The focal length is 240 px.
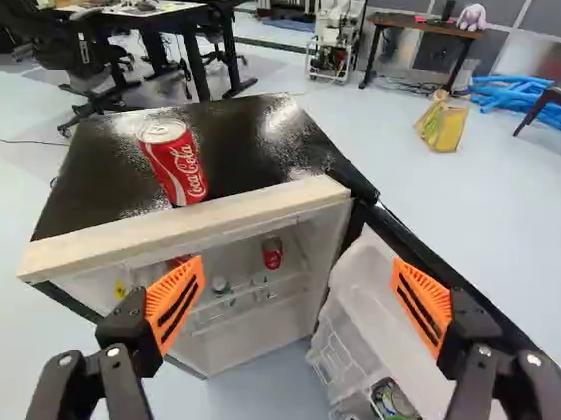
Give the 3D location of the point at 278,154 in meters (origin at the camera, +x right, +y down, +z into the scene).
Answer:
(-0.003, -0.101, 0.437)

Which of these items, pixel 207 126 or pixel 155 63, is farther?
pixel 155 63

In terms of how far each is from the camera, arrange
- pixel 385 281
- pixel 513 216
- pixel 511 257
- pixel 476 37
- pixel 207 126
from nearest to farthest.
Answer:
pixel 385 281
pixel 207 126
pixel 511 257
pixel 513 216
pixel 476 37

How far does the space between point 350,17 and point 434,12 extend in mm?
933

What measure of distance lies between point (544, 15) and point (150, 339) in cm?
380.3

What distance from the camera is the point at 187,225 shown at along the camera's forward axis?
0.322 m

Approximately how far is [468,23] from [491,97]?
795 mm

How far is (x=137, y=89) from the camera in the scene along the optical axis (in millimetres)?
2647

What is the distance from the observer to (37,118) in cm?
221.0

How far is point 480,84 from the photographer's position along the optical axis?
2.486 metres

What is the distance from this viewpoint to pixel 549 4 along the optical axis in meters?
1.962

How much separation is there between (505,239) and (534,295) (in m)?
0.335

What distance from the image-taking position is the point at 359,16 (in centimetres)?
257.0

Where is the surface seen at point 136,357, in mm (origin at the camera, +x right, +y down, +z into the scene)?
(-66, 68, 111)

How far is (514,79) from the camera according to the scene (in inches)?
87.87

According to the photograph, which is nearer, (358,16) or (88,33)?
(88,33)

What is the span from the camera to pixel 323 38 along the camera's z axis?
8.415 ft

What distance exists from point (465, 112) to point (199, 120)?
2.003 m

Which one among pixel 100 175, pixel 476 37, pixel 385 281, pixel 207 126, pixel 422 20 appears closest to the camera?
pixel 385 281

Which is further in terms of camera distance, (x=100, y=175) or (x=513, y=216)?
(x=513, y=216)

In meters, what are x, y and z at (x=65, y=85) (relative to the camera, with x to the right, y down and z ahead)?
(-2.312, -1.334, 2.673)

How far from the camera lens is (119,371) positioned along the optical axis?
0.100 metres

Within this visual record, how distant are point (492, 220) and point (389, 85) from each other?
2192 millimetres
